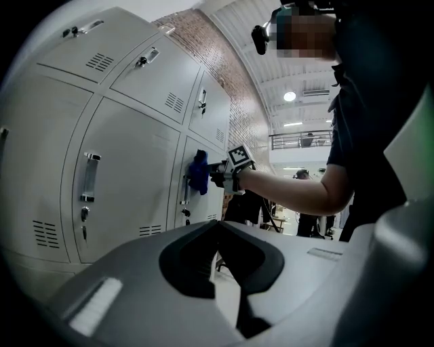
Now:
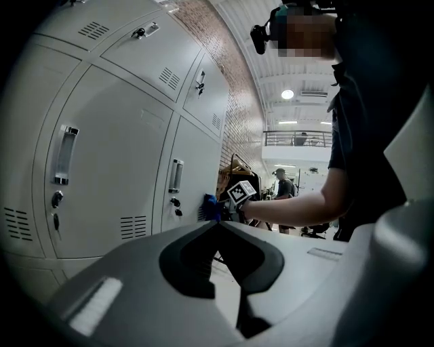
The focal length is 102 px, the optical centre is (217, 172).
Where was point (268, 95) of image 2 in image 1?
[271, 99]
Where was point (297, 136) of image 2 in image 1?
[303, 137]
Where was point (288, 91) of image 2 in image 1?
[290, 93]
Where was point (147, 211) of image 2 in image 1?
[161, 221]
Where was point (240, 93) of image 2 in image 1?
[242, 101]
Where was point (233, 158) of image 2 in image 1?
hidden
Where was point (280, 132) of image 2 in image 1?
[286, 135]
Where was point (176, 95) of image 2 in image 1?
[182, 117]
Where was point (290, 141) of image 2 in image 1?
[297, 143]
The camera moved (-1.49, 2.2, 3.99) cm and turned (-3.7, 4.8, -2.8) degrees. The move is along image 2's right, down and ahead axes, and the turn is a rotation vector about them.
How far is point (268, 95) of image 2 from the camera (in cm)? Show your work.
In image 1: (271, 99)
Lens distortion: too large to triangulate
Depth ≈ 354.6 cm
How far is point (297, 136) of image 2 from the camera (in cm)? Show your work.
In image 1: (303, 137)
Lens distortion: too large to triangulate
Depth ≈ 379.4 cm
